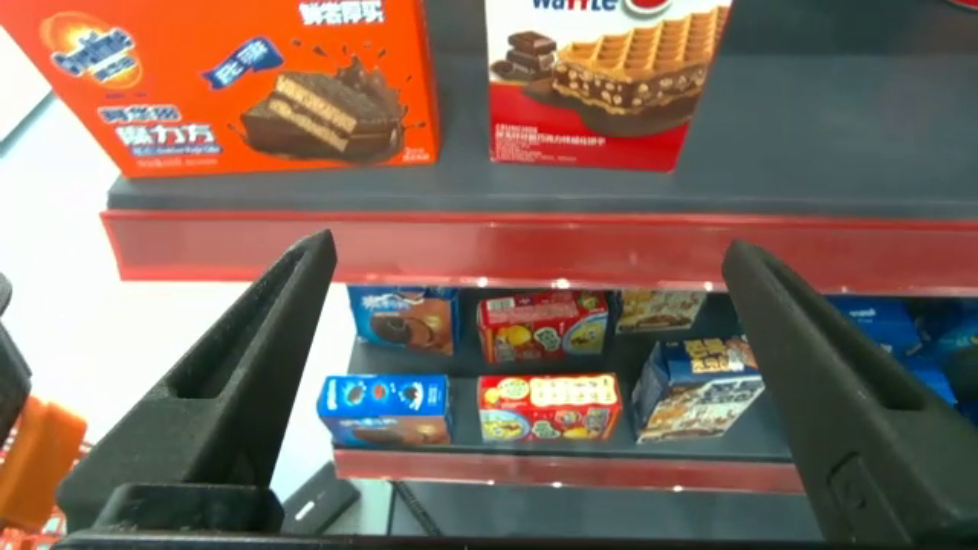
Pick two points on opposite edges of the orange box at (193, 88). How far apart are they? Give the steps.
True size ≈ 16.4 cm
Endpoints: (54, 88), (434, 88)
Size in the image = 434 − 54 = 380 px
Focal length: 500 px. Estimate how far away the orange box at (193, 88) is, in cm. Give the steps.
Depth = focal length × true size ÷ size in the image = 500 × 16.4 ÷ 380 = 21.6 cm
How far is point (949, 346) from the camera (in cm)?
56.3
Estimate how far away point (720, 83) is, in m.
0.308
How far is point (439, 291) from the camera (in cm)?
57.3
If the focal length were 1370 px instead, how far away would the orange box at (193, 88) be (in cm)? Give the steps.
Depth = focal length × true size ÷ size in the image = 1370 × 16.4 ÷ 380 = 59.1 cm
